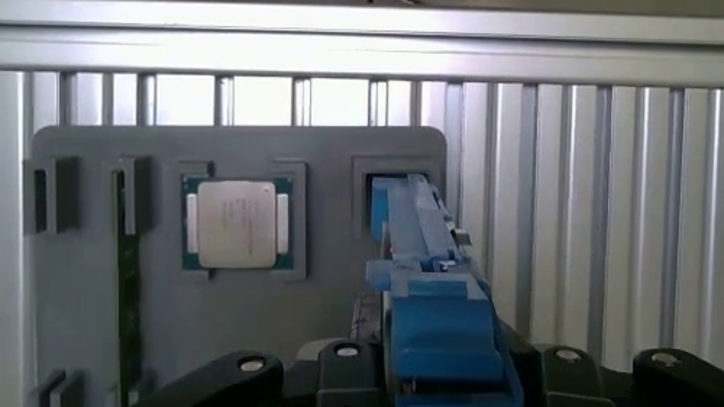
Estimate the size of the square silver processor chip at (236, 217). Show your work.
Physical size ≈ 4.0 cm
Opposite edges: (236, 181), (236, 267)
Apparent size = 267 − 181 = 86 px
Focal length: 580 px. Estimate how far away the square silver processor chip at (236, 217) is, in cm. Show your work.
Depth = focal length × physical size / apparent size = 580 × 4.0 / 86 = 27.0 cm
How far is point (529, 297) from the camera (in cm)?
30.6
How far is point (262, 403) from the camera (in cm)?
10.7
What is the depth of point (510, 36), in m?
0.309
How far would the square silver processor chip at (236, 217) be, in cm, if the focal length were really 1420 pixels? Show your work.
Depth = focal length × physical size / apparent size = 1420 × 4.0 / 86 = 66.0 cm
